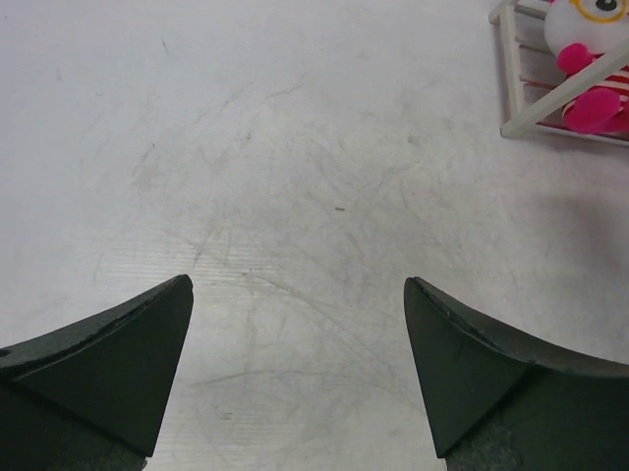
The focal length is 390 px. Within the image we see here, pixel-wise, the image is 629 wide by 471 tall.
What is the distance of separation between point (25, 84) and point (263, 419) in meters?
0.391

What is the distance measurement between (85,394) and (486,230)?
454 mm

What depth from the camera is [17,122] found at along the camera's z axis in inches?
14.10

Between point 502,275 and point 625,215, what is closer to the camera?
point 502,275

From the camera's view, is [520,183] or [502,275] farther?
[520,183]

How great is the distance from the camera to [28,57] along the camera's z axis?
14.67 inches

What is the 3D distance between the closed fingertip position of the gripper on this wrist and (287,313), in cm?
23.8

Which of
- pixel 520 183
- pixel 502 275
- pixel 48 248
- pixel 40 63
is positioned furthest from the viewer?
pixel 520 183

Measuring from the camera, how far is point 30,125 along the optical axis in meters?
0.360

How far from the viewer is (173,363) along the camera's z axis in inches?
5.08

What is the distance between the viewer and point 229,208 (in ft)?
1.275

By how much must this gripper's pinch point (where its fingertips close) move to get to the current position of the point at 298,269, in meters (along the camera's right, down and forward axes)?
(-0.009, 0.013, 0.243)

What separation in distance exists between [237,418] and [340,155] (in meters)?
0.287

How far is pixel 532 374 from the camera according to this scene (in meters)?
0.063

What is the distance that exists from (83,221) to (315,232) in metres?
0.222

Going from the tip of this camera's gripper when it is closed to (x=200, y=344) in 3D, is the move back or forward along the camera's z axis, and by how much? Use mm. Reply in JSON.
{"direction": "forward", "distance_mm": 207}

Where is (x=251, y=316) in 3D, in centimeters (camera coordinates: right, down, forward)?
(-5.9, 7.4, 37.2)

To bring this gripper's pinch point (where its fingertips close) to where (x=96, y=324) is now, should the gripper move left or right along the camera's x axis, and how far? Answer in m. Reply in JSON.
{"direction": "left", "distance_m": 0.048}

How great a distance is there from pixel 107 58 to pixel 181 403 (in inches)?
13.71

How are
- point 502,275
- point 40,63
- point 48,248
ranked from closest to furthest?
1. point 48,248
2. point 40,63
3. point 502,275

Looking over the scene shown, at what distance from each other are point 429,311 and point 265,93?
14.49 inches

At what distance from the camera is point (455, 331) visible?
0.096 meters

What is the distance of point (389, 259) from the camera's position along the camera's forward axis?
418 millimetres

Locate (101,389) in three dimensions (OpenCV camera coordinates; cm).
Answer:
(-4.7, 3.3, 8.6)

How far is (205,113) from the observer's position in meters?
0.403

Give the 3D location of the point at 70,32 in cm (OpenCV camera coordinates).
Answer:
(-24.6, -21.0, 38.7)

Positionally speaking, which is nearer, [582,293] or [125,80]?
[125,80]
